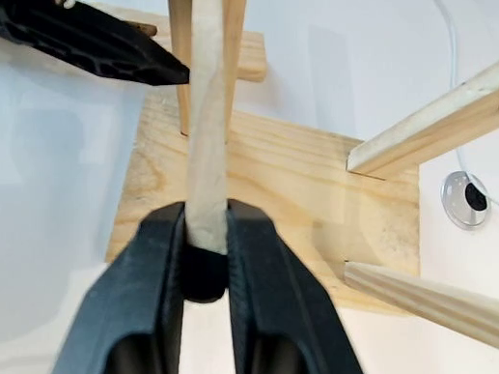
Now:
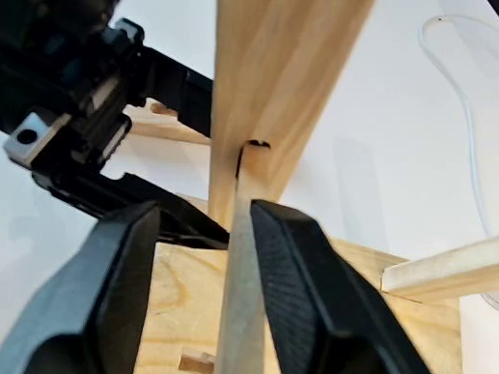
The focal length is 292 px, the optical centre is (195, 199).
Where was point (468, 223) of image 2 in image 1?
[451, 158]
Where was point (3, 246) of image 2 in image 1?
out of view
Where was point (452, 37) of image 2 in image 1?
out of view
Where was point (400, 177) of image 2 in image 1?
[387, 112]
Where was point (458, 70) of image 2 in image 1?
[455, 2]
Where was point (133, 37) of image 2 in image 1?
out of view
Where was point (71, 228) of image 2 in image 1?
[51, 163]
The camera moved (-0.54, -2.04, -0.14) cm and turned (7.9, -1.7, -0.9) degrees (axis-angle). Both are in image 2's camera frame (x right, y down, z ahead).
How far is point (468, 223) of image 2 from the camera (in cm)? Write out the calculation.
Same point in image 1: (451, 158)
Lens distortion: small
With the camera's turn undone = (451, 158) rotated by (-7.9, 1.7, 0.9) degrees = (465, 202)
Disparity in y = 202 − 223 = -21 px
Pixels from centre = 202 − 199 = 3 px
Depth = (focal length × move down − pixels from centre × move ahead) / disparity = (292 × (-2.04) − 3 × (-0.14)) / (-21) = (-595.68 − (-0.42)) / (-21) = -595.26 / (-21) = 28.3 cm
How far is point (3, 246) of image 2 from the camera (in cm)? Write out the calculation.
Same point in image 1: out of view, so can't triangulate
Depth by eye ≈ 21.4 cm
